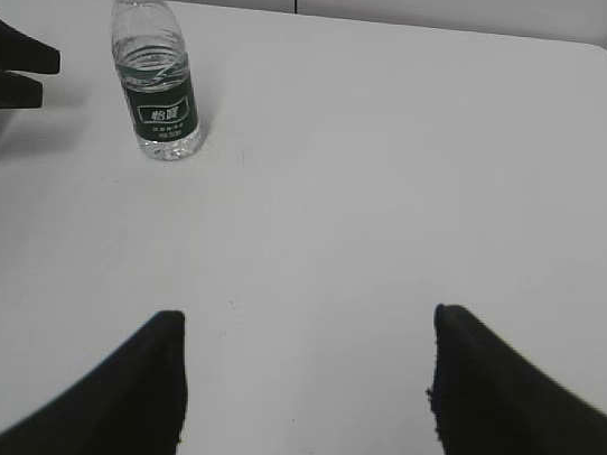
vertical aim offset for the bottle, gripper frame (inches; positive means down):
-1.0
the bottle L-R distance from jaws (inches; positive means right):
-4.6
the bottle forward offset from fingertips along the tool axis (inches):
13.6
